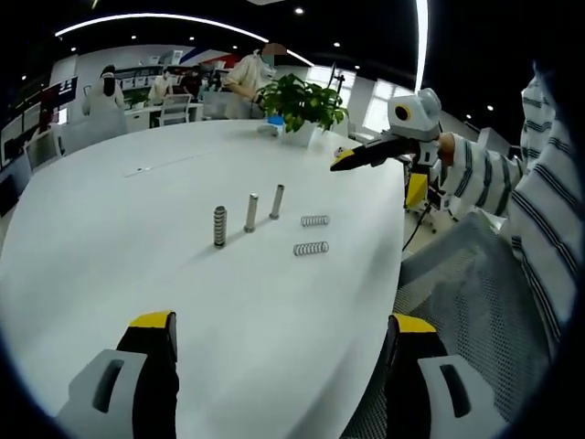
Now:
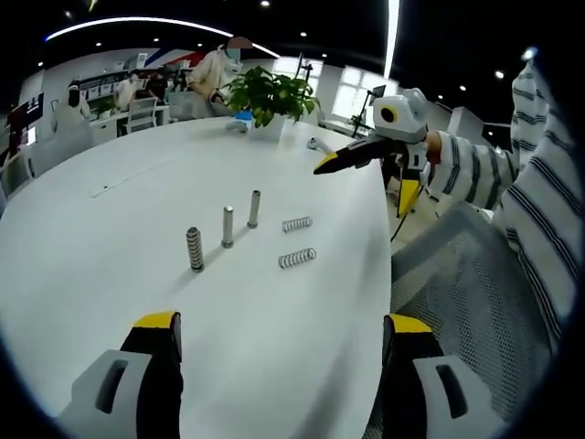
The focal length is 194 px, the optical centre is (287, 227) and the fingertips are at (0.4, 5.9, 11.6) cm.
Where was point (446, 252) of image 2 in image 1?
[452, 262]
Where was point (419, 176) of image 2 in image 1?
[428, 172]
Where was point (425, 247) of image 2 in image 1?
[433, 256]
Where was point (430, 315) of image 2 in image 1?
[433, 321]
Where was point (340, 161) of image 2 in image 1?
[356, 158]
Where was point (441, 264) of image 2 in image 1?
[447, 273]
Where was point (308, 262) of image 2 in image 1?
[321, 254]
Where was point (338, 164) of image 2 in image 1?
[354, 161]
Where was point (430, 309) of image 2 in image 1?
[432, 316]
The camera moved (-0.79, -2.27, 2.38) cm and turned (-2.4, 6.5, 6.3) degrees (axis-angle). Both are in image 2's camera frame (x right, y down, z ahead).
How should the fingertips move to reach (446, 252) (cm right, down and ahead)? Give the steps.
Match in image 1: (452, 262)
Lens distortion: too large to triangulate
Estimated depth ≈ 22.1 cm
Right of the camera ≈ 24.4 cm
Down from the camera ≈ 3.9 cm
Offset = (right, down, depth) − fingertips = (24.4, 3.9, 22.1) − (0.4, 5.9, 11.6) = (24.0, -2.0, 10.5) cm
Is that point where the fingertips would close? no
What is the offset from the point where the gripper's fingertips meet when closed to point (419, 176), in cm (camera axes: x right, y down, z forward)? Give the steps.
Match in image 1: (428, 172)
Lens distortion: too large to triangulate
Estimated depth ≈ 18.1 cm
Right of the camera ≈ 15.2 cm
Down from the camera ≈ -5.9 cm
Offset = (right, down, depth) − fingertips = (15.2, -5.9, 18.1) − (0.4, 5.9, 11.6) = (14.8, -11.8, 6.5) cm
Is that point where the fingertips would close? no
